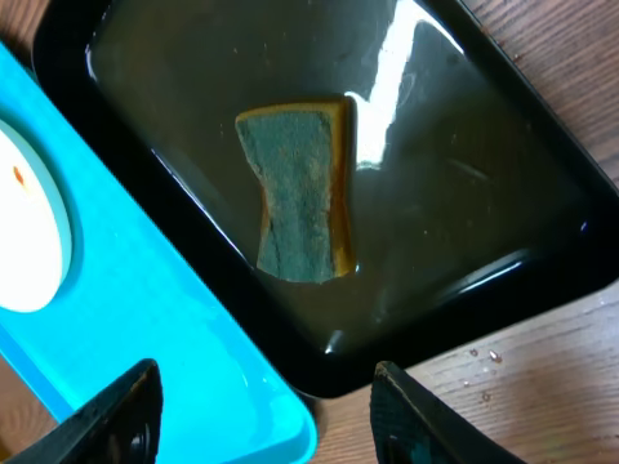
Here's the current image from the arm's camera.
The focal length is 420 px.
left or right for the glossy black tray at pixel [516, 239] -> right
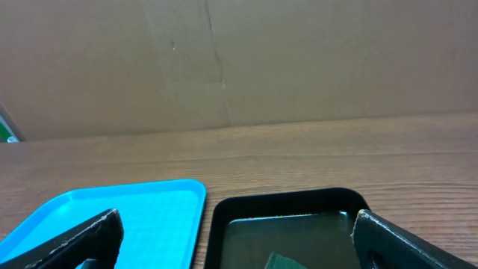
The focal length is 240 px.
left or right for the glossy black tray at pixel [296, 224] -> right
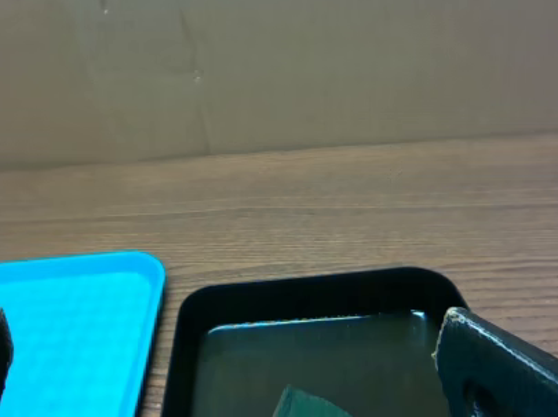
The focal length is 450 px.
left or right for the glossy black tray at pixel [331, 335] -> right
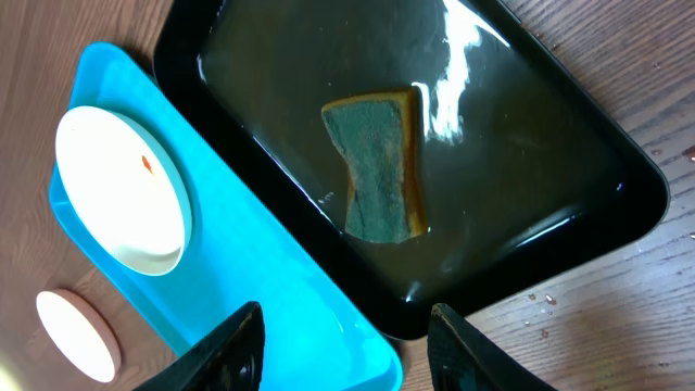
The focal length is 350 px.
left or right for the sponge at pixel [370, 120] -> right
